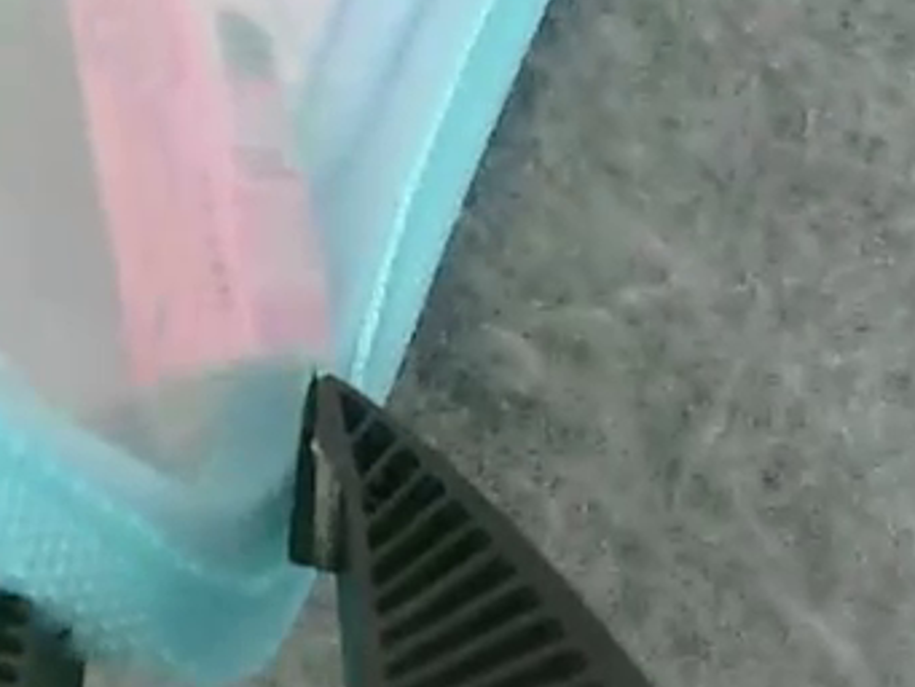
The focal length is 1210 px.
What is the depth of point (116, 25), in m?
0.163
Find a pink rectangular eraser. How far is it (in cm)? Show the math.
Position in the image: (207, 197)
Endpoints: (86, 104), (277, 71)
Size in the image = √((277 - 86)² + (104 - 71)²) = 194 px
Physical size ≈ 2.6 cm
Distance from the camera = focal length · physical size / size in the image = 1210 · 2.6 / 194 = 16.2 cm
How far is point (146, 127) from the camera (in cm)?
16.3
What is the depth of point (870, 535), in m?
0.191
